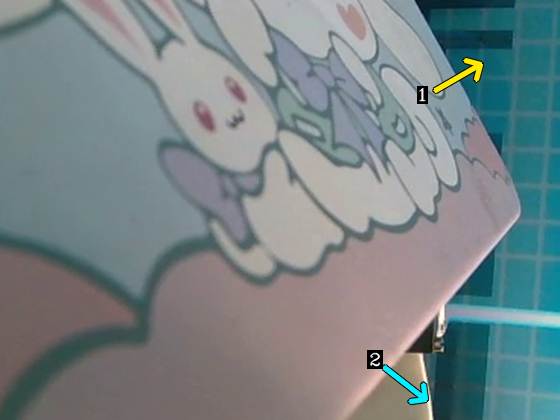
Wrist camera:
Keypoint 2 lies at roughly 21.3 centimeters from the camera.
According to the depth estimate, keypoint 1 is 65.5 centimeters from the camera.
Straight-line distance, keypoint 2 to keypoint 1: 51.9 centimeters.
